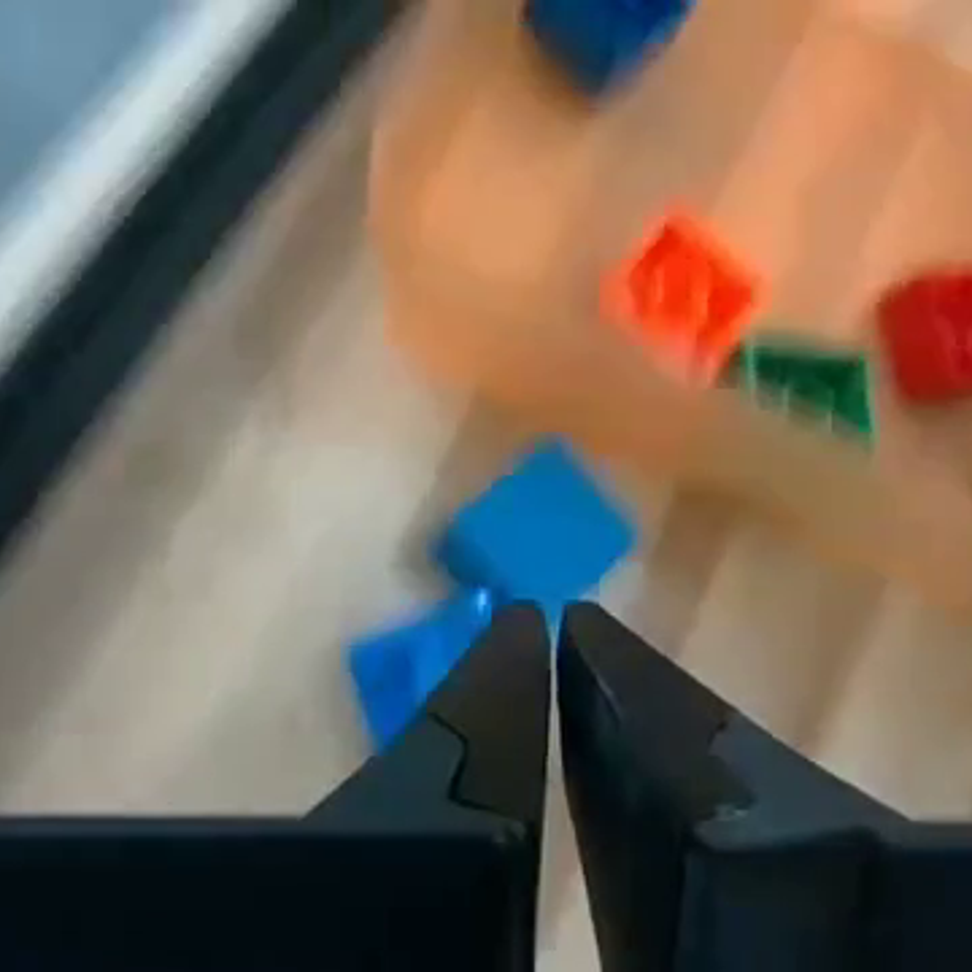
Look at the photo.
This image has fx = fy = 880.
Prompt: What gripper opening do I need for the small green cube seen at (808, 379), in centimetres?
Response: Close to 1.6 centimetres.

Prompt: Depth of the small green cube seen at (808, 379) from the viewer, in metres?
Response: That's 0.218 metres.

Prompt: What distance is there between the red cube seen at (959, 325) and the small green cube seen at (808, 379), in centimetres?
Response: My estimate is 4.6 centimetres.

